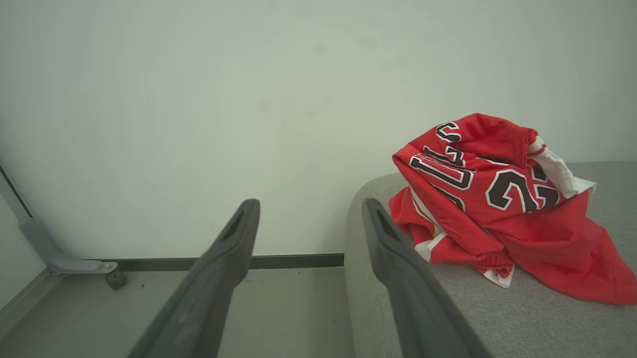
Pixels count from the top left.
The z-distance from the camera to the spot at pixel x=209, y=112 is 53 centimetres.
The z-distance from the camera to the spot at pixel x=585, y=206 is 22 centimetres.
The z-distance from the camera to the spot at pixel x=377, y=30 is 45 centimetres.
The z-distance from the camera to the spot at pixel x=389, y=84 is 50 centimetres.
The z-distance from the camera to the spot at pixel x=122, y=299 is 66 centimetres.
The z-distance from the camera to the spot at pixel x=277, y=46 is 47 centimetres.
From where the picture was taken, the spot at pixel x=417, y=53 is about 47 centimetres away.
